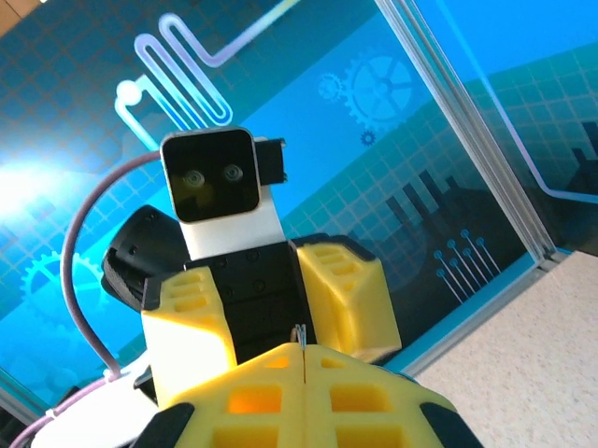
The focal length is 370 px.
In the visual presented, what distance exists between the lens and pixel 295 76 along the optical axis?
66.8 cm

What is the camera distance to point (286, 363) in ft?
0.261

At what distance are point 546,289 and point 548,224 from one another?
0.472 ft

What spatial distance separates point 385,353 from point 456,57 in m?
0.673

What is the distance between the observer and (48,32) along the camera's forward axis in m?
0.591

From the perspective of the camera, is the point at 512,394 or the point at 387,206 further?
the point at 387,206

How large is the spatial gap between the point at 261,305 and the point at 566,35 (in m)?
0.522

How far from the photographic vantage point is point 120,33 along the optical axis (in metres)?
0.608

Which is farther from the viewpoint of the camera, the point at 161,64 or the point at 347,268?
the point at 161,64

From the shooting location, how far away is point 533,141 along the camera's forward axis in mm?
623

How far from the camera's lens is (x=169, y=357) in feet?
0.366

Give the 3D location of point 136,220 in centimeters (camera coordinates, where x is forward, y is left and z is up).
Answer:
(24.3, 10.9, 0.5)

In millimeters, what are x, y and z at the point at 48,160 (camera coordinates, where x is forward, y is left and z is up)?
(635, 443, 119)

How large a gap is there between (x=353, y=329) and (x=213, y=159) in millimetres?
107

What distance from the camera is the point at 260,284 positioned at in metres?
0.181

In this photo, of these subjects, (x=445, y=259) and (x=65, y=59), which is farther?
(x=445, y=259)

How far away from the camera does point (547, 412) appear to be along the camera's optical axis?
526 millimetres
